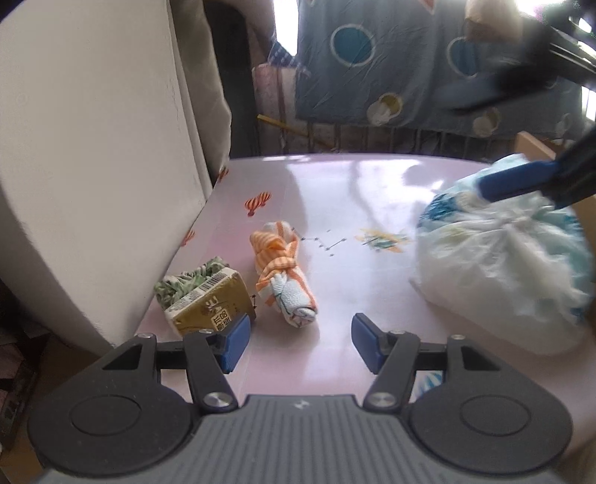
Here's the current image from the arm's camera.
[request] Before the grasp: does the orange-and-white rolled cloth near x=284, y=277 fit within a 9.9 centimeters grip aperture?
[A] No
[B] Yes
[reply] B
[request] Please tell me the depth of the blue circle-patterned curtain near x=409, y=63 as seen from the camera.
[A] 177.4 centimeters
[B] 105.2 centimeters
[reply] B
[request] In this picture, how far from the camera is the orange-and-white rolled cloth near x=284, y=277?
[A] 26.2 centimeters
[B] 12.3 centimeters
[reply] A
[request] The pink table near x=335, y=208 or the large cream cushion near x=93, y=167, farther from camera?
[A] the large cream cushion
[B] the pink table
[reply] B
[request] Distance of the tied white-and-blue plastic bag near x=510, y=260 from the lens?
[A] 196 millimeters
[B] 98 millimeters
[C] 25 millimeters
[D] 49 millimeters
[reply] A
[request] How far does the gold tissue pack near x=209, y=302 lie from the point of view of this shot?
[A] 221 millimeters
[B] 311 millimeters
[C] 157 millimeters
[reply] A
